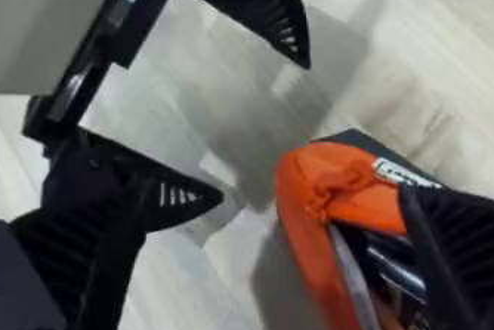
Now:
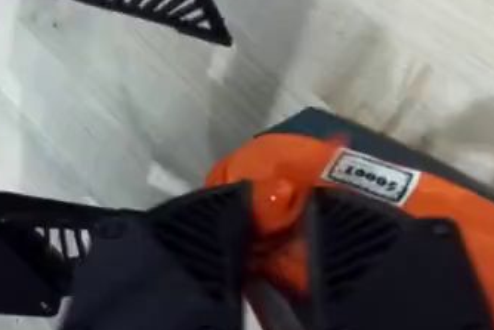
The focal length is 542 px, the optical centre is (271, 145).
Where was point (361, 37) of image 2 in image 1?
[402, 85]
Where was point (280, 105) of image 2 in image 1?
[327, 124]
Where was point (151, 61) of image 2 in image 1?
[225, 69]
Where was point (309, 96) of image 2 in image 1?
[353, 122]
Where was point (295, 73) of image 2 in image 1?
[344, 101]
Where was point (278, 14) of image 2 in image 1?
[340, 54]
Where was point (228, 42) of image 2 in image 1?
[308, 66]
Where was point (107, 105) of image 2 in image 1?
[177, 97]
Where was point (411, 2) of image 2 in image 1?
[445, 67]
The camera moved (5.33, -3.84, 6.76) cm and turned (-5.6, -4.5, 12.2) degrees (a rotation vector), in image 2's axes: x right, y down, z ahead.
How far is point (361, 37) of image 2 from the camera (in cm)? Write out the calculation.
In image 1: (402, 85)
Lens distortion: small
With the camera's turn undone = (402, 85) rotated by (5.6, 4.5, -12.2) degrees = (428, -3)
Disparity in x = 428 - 361 = 67 px
Pixels from centre = 428 - 271 = 157 px
Depth = (focal length * move right - pixels from centre * move ahead) / disparity = (542 * 5.33 - 157 * 6.76) / 67 = (2888.86 - 1061.32) / 67 = 1827.54 / 67 = 27.3 cm
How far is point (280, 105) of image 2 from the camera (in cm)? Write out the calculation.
In image 1: (327, 124)
Lens distortion: small
With the camera's turn undone = (327, 124) rotated by (5.6, 4.5, -12.2) degrees = (359, 54)
Disparity in x = 359 - 280 = 79 px
Pixels from centre = 359 - 271 = 88 px
Depth = (focal length * move right - pixels from centre * move ahead) / disparity = (542 * 5.33 - 88 * 6.76) / 79 = (2888.86 - 594.88) / 79 = 2293.98 / 79 = 29.0 cm
